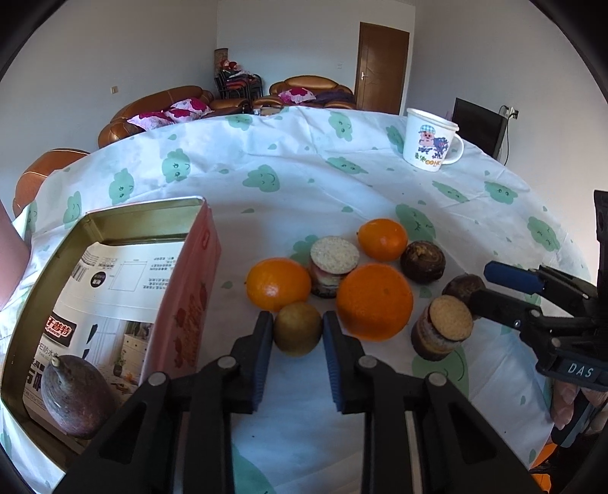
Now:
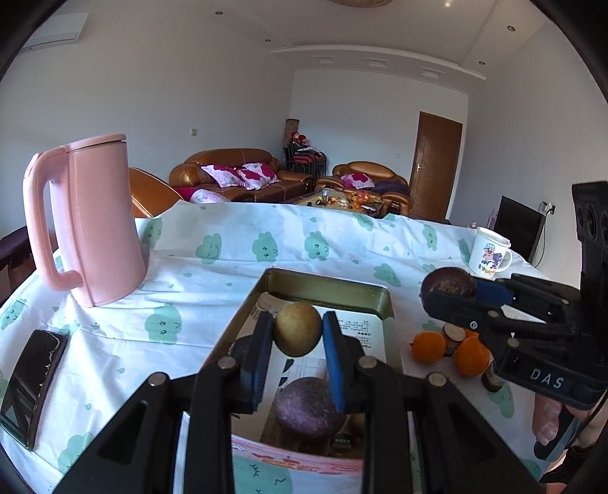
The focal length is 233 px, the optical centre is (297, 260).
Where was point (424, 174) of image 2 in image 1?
[370, 82]
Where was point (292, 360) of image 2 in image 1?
[96, 326]
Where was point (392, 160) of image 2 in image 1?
[333, 71]
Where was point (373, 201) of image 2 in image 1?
hidden
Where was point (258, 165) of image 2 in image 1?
[188, 101]
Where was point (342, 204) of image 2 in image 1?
hidden
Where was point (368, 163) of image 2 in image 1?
[307, 77]
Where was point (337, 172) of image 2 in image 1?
[274, 91]
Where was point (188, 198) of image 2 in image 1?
hidden
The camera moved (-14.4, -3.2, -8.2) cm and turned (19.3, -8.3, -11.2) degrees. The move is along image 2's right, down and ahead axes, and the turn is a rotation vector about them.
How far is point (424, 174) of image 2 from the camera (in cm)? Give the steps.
Match in image 1: (370, 82)
Lens distortion: too large to triangulate
Depth ~ 367.0 cm
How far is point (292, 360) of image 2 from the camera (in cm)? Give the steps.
Match in image 1: (96, 326)
Lens distortion: too large to triangulate
Depth ~ 20.8 cm
